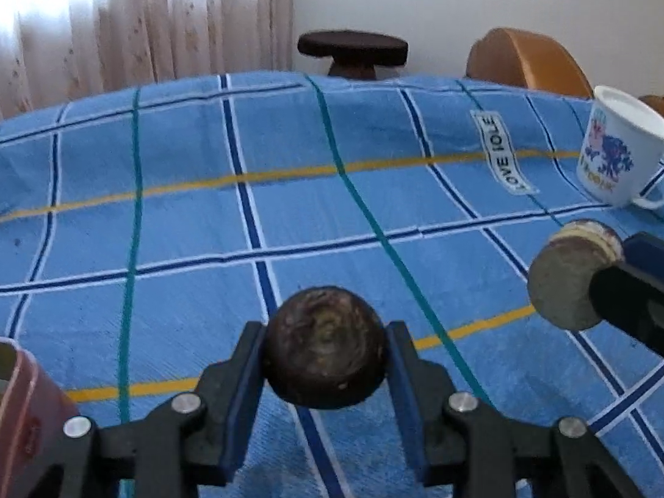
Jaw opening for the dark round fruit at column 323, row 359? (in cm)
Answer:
About 3.6 cm
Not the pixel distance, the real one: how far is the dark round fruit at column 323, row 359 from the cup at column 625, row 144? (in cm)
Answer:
About 33.0 cm
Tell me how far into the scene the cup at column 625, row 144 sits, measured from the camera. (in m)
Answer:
About 0.247 m
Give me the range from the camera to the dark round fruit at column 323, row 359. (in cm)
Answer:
About 10.2 cm
